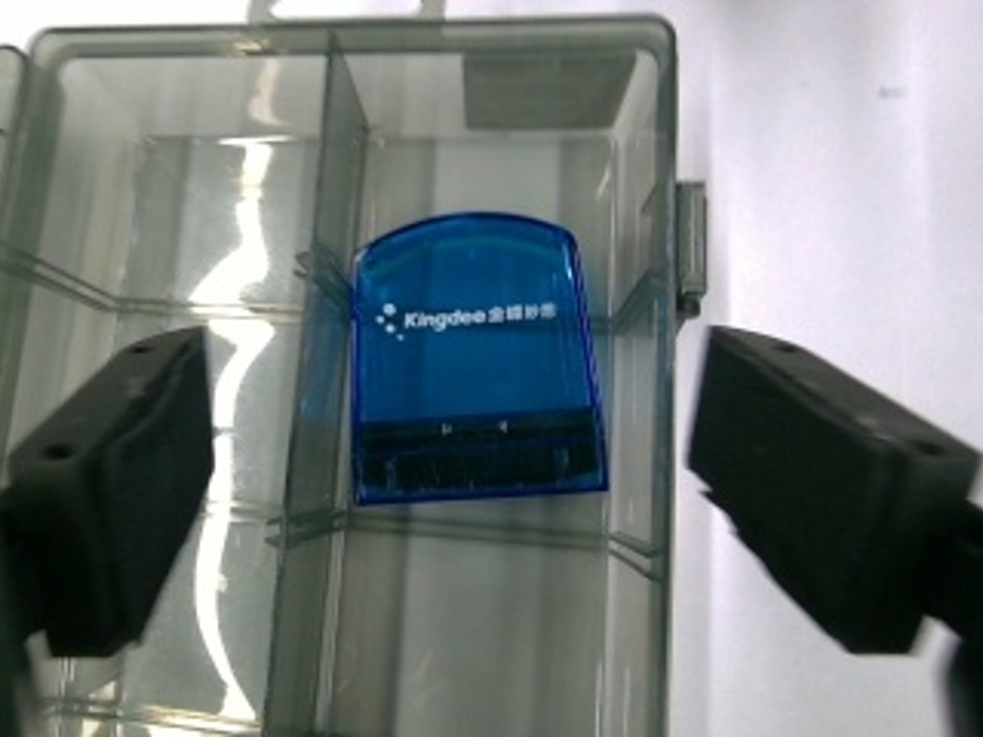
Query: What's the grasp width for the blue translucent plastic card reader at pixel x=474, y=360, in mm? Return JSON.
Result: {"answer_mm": 47}
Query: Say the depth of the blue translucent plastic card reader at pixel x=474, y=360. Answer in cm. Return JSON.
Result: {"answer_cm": 13.4}
